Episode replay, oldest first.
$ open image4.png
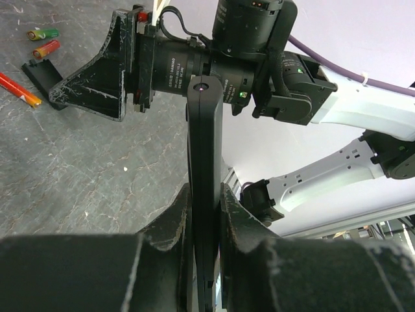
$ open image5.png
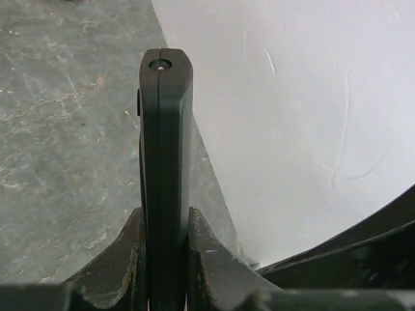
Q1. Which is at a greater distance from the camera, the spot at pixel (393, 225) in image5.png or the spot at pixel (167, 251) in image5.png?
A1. The spot at pixel (393, 225) in image5.png.

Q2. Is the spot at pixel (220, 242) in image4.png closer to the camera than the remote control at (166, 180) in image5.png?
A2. No.

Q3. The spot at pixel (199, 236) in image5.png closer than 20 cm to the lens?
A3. Yes.

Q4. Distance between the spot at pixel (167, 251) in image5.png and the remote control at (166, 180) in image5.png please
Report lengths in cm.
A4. 2.4 cm.

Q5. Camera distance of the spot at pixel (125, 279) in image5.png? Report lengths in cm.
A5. 8.1 cm.

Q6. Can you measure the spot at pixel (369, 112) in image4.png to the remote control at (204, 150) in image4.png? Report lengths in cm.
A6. 30.9 cm.

